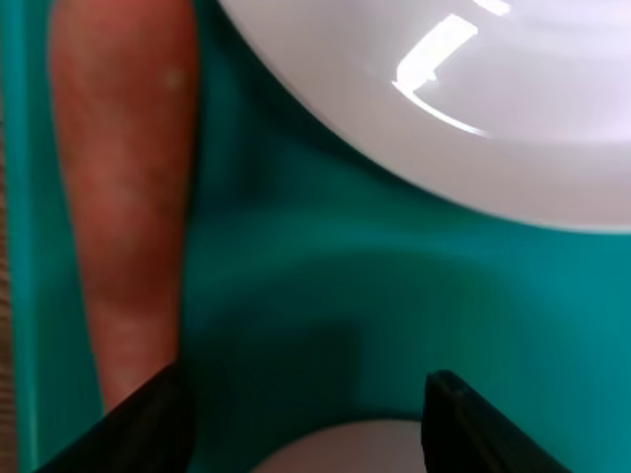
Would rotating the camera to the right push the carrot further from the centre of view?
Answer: Yes
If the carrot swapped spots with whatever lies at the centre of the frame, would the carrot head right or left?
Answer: Right
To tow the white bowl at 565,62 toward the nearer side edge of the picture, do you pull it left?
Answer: No
